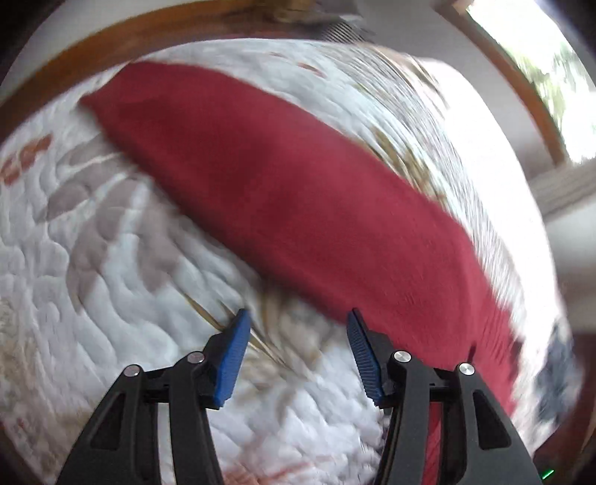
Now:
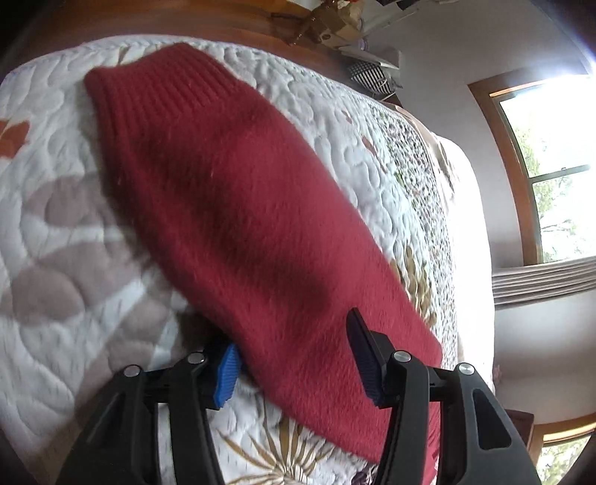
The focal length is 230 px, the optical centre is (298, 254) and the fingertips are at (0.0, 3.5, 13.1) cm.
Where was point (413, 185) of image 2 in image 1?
[377, 90]
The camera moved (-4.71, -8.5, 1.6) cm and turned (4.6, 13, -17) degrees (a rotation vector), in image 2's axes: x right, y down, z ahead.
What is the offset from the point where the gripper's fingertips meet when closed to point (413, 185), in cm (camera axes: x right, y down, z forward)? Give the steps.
In image 1: (377, 90)
Lens distortion: too large to triangulate
Depth by eye ≈ 28.9 cm
Right of the camera ≈ 16.5 cm
Down from the camera ≈ -9.8 cm
Offset = (right, down, depth) − fingertips = (16.5, -9.8, 28.9) − (0.0, 3.5, 13.1) = (16.5, -13.3, 15.8) cm
Is that point where the fingertips would close? no
